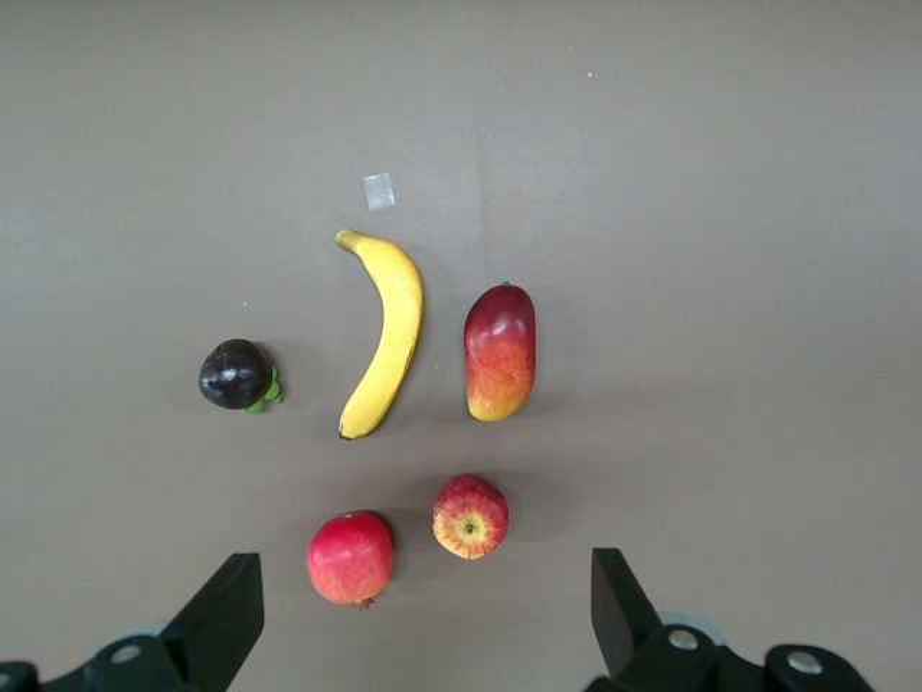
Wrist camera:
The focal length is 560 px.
Input: Looking from the camera, where would a wedge on the dark purple fruit located at (234,375) stop it from drifting sideways into the yellow banana, left or right?
A. right
B. left
Output: A.
Input: Would it be wrong to deny that the dark purple fruit located at (234,375) is to the left of the yellow banana, from the camera's perspective?
A. no
B. yes
Output: B.
Input: In which direction, leftward or rightward from the camera, would a sideways sweep of the red-orange mango bring it into contact with the pomegranate?
A. leftward
B. rightward
Output: A.
Input: In top-left-origin pixel coordinates, would checking whether the y of the pomegranate is below the y of the yellow banana numerically return true?
A. yes
B. no
Output: B.
